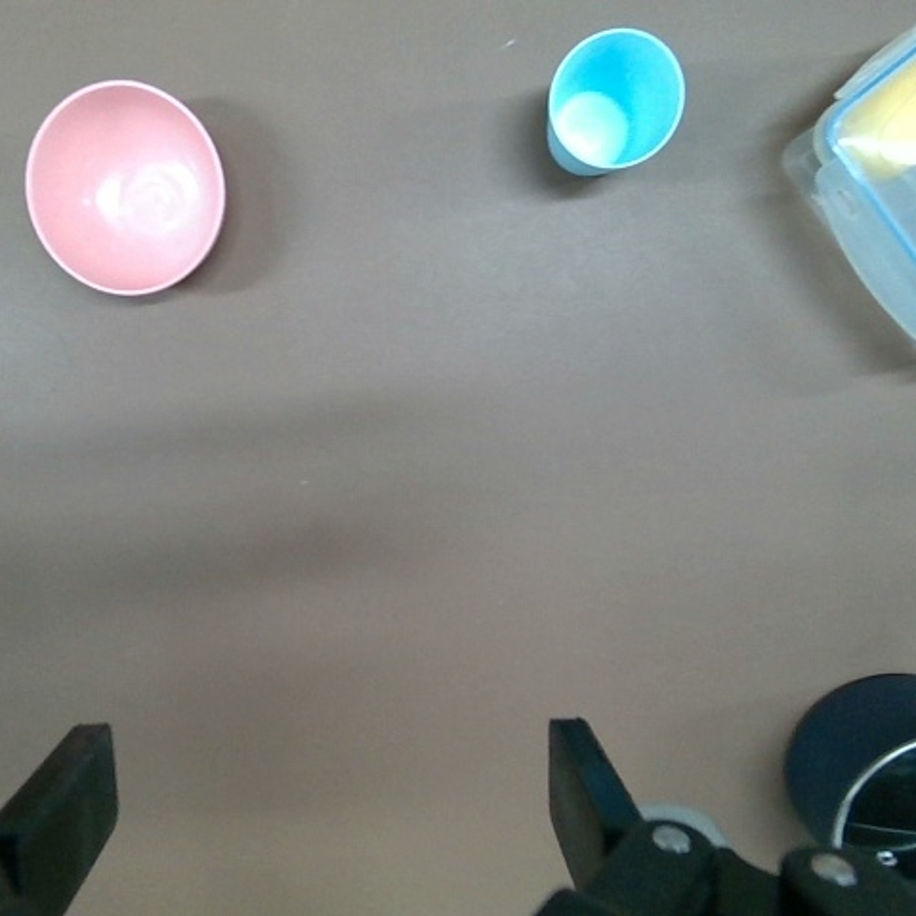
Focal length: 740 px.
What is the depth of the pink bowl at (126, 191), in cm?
47.9
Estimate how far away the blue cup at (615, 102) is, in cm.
47.9
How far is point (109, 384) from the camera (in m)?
0.564
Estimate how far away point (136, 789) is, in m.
0.631
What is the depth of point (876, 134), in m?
0.441
